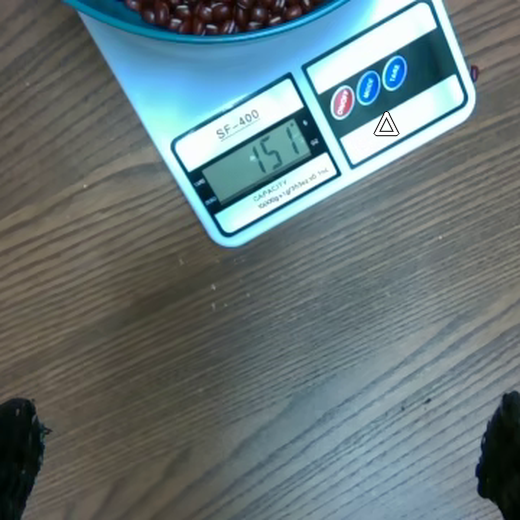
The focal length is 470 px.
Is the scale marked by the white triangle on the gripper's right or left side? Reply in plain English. Confirmed: right.
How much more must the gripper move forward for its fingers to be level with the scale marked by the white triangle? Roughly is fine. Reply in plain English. Close to 17 centimetres.
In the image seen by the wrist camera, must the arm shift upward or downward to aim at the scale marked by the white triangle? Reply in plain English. Shift up, then it points at the scale marked by the white triangle.
